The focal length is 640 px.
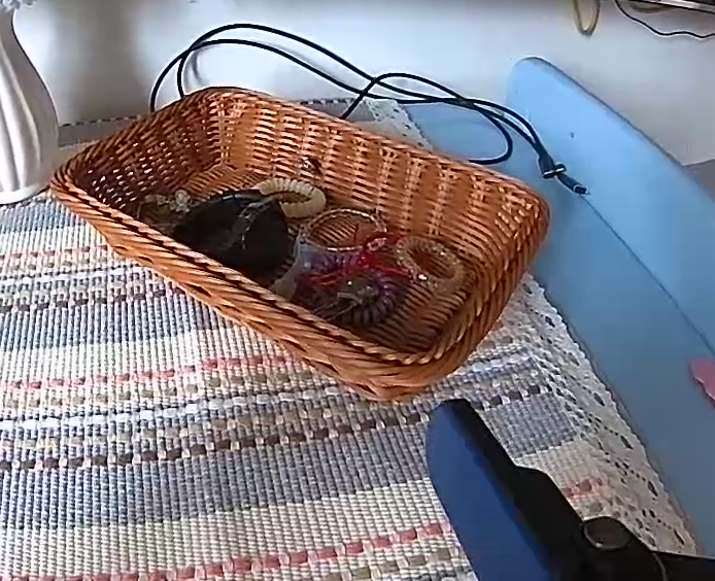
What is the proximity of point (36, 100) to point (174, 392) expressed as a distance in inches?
10.37

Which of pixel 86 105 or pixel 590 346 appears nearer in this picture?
pixel 590 346

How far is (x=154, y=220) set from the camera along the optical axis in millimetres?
429

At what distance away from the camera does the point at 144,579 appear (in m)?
0.256

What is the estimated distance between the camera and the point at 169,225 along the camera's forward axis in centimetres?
42.8

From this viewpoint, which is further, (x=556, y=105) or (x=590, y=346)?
(x=556, y=105)

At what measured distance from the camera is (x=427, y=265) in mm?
407

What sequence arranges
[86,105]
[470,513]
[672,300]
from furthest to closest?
[86,105] → [672,300] → [470,513]

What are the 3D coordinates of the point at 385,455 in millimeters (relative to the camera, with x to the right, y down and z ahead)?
(17, 86, 325)

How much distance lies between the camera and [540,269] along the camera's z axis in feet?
1.514

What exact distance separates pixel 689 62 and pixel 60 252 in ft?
2.649

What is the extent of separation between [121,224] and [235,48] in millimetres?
298

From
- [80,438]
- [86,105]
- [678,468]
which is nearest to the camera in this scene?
[80,438]

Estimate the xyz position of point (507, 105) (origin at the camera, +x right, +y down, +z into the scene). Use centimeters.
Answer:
(16.7, -19.2, 64.8)

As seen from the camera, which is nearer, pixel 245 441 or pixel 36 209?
pixel 245 441

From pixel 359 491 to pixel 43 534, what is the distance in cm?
15.6

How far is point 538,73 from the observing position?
1.923 ft

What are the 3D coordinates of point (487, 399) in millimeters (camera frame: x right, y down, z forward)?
(78, 63, 362)

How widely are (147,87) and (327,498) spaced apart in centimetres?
44.2

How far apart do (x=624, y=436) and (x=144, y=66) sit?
0.513m

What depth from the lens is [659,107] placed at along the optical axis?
2.564 ft

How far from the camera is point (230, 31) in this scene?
56.0 cm

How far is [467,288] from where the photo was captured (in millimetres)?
409
